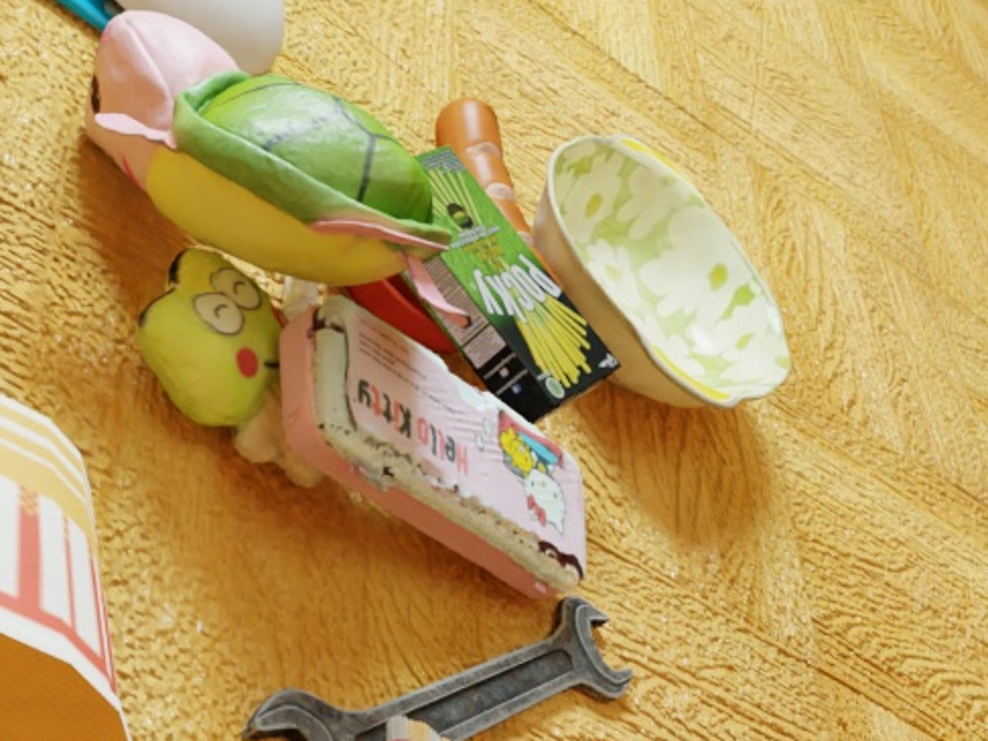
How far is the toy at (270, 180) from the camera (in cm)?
83.5
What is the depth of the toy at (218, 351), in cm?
82.7
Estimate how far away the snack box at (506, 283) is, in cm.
94.4
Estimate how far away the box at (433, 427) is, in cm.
84.4
